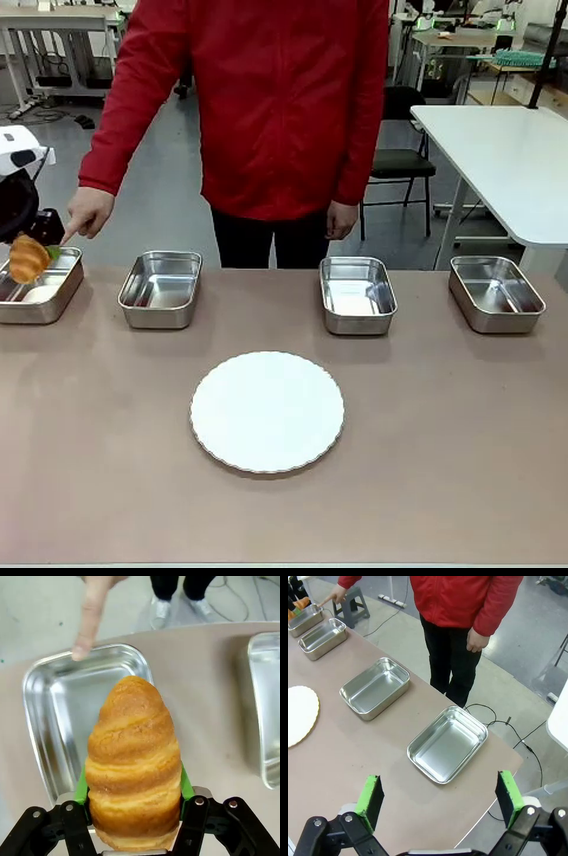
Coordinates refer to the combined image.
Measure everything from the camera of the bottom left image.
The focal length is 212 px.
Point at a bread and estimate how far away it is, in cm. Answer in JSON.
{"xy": [133, 763], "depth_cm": 9.9}
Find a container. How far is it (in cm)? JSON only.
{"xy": [63, 710], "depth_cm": 24.9}
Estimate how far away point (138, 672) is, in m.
0.206
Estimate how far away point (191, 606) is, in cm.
105.3
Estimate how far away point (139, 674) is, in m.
0.206
